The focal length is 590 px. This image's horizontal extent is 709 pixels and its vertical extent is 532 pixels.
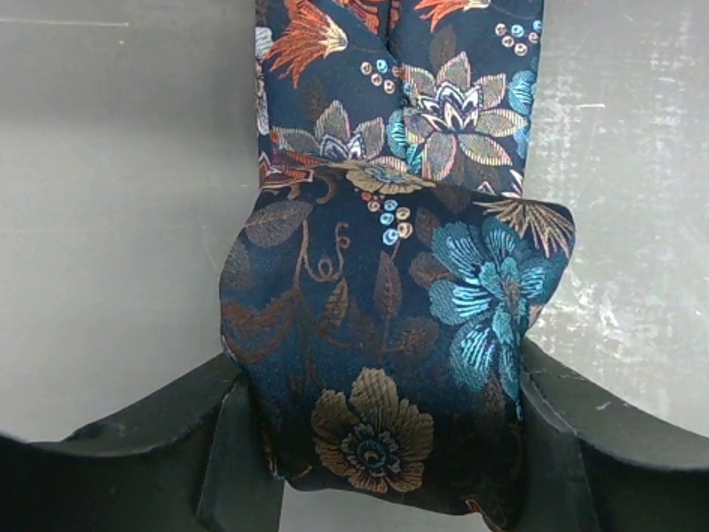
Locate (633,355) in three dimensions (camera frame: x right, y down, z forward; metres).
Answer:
(0.071, 0.023, 0.147)

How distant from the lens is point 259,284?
10.0 centimetres

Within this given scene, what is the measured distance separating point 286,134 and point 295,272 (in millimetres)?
50

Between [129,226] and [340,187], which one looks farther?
[129,226]

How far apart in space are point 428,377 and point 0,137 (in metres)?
0.135

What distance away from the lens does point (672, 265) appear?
0.145 metres

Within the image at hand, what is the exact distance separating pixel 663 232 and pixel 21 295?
0.169 metres

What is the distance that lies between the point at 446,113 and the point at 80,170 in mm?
97

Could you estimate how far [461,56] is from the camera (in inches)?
5.25

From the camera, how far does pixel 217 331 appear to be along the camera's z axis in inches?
6.15

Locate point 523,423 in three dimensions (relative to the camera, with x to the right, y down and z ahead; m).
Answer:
(0.026, 0.024, 0.090)

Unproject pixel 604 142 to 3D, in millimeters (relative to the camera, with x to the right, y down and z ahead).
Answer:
(63, -31, 144)

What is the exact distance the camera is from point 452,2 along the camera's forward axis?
0.132 m

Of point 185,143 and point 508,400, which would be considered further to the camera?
point 185,143

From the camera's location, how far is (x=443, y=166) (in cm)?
13.5

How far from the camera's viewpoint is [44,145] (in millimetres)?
156

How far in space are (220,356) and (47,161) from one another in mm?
86

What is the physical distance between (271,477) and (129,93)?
0.104 metres

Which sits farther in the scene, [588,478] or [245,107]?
[245,107]

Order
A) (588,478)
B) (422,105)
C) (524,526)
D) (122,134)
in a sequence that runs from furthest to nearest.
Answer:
(122,134), (422,105), (524,526), (588,478)

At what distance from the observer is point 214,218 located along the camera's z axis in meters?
0.154

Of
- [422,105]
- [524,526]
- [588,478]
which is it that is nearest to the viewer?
[588,478]

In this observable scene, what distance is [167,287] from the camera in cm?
15.7
